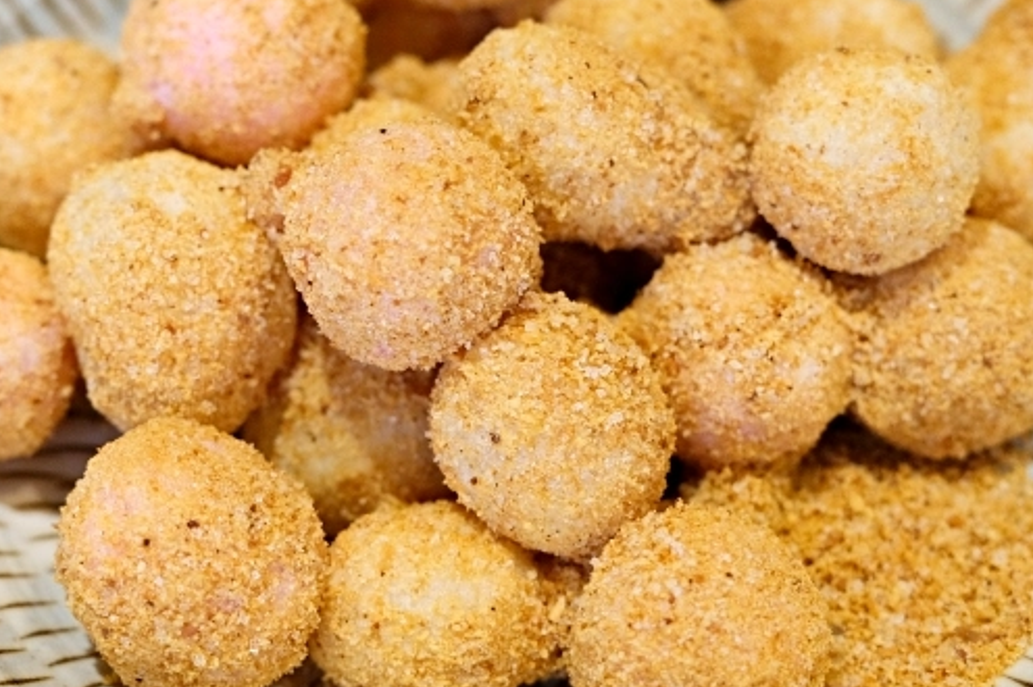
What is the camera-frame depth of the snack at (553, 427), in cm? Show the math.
Edges: (477, 339), (630, 520)
Actual size across the line of sight: about 2.6 cm
Apparent size = sqrt((630 - 477)^2 + (520 - 339)^2) = 237 px
Focal length: about 2490 px
Depth = focal length * actual size / apparent size = 2490 * 2.6 / 237 = 27.3 cm
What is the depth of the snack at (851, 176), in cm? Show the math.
Edges: (749, 161), (980, 161)
Actual size across the line of sight: about 2.7 cm
Apparent size = 980 - 749 = 231 px
Depth = focal length * actual size / apparent size = 2490 * 2.7 / 231 = 29.1 cm
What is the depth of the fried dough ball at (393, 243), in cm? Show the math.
Edges: (278, 243), (540, 243)
Actual size across the line of sight: about 2.9 cm
Apparent size = 540 - 278 = 262 px
Depth = focal length * actual size / apparent size = 2490 * 2.9 / 262 = 27.6 cm
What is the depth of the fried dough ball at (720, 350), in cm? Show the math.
Edges: (744, 232), (743, 466)
Actual size across the line of sight: about 3.0 cm
Apparent size = sqrt((744 - 743)^2 + (466 - 232)^2) = 234 px
Depth = focal length * actual size / apparent size = 2490 * 3.0 / 234 = 31.9 cm
